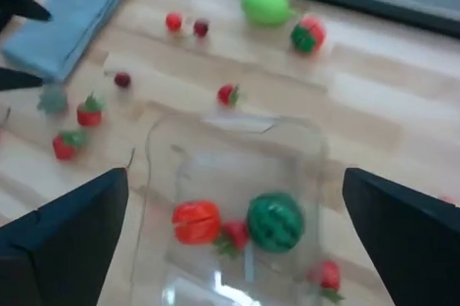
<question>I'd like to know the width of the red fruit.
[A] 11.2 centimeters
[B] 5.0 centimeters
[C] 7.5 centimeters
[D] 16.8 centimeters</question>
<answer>B</answer>
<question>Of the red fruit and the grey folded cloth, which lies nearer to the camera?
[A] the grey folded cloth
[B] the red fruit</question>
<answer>B</answer>
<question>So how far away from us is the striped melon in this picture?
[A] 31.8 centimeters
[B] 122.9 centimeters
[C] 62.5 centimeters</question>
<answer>A</answer>
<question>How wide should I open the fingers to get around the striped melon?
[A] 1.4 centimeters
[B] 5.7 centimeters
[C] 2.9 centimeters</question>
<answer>B</answer>
